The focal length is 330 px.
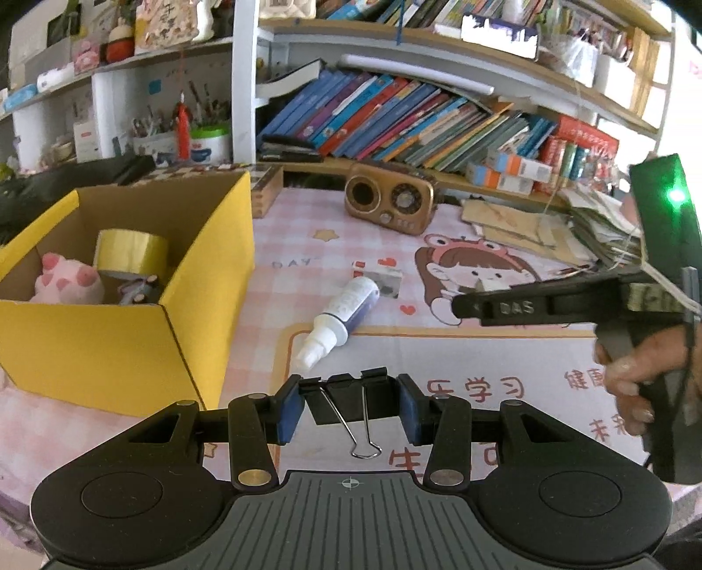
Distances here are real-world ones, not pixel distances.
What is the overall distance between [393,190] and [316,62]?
0.305m

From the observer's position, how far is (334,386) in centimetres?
13.5

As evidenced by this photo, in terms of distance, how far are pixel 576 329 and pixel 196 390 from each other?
1.344 feet

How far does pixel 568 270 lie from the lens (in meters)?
0.449

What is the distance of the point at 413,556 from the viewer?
0.040 m

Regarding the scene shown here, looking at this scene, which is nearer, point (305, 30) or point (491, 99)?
point (305, 30)

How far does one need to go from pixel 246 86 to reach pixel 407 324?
0.488m

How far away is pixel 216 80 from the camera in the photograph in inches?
26.02

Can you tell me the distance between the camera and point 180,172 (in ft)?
1.669

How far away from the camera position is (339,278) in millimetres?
371

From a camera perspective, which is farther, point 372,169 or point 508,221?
point 508,221

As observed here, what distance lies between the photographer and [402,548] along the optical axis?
42mm

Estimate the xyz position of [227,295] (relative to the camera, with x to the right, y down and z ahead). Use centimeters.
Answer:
(-10.5, -0.6, 26.2)

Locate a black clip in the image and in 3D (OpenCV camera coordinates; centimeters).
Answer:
(347,397), at (-0.2, 4.0, 13.6)

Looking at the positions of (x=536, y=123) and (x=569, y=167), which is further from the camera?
(x=569, y=167)

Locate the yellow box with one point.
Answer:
[127, 347]

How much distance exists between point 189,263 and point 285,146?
50.8 cm

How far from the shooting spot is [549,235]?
1.735ft

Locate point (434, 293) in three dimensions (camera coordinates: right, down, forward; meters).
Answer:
(0.093, -0.011, 0.366)
